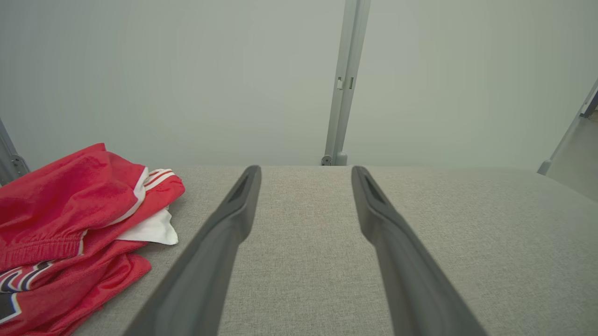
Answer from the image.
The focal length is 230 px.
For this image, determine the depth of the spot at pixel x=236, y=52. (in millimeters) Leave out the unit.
609
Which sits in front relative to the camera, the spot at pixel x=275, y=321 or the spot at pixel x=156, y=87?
spot at pixel x=275, y=321
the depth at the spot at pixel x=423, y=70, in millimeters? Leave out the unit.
707
